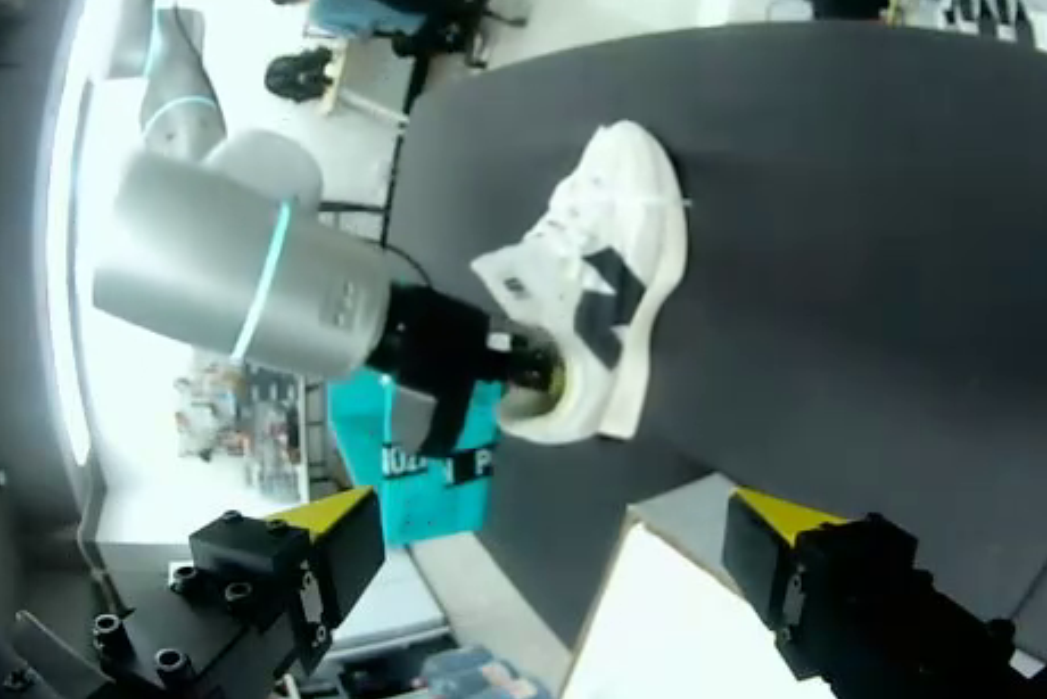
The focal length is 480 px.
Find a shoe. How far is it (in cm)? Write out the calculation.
Location: (592, 274)
Edge pixels: (526, 438), (622, 120)
Size in pixels = √((622 - 526)² + (438 - 120)²) = 332 px
True size ≈ 28.4 cm
Depth = focal length · true size / size in pixels = 480 · 28.4 / 332 = 41.1 cm
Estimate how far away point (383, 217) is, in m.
3.126
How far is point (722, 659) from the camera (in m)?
0.229
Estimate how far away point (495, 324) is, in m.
0.354
